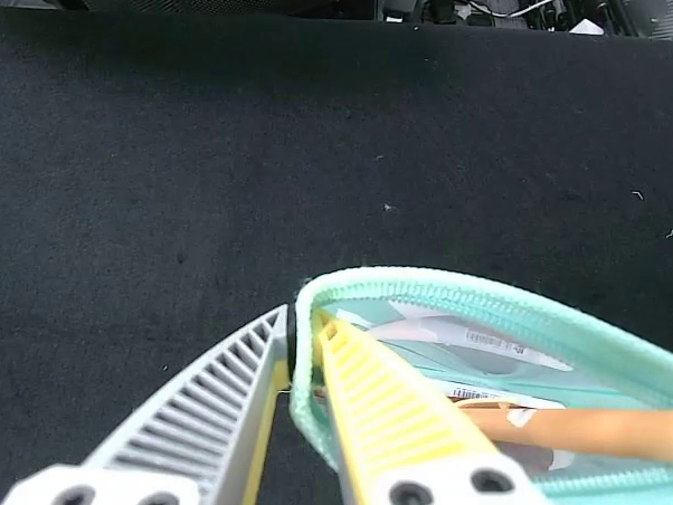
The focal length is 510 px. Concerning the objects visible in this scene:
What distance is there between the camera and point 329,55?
32.4 cm

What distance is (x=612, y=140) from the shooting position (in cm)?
31.6

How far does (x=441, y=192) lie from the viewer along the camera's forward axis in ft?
0.997

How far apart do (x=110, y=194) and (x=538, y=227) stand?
0.252m

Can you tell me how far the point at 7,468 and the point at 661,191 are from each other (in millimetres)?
393

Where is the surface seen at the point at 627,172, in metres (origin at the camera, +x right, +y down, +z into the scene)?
(0.175, -0.048, 0.311)

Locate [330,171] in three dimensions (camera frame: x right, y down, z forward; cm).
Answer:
(-0.4, -4.9, 30.5)

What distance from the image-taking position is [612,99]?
32.3 centimetres

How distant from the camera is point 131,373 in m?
0.271

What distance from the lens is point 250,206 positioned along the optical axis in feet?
0.977

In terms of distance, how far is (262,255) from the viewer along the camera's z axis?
29.1cm

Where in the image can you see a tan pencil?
[603, 431]

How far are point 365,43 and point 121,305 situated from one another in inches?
8.66

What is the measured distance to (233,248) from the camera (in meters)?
0.291

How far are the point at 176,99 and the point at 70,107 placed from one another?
0.064 metres
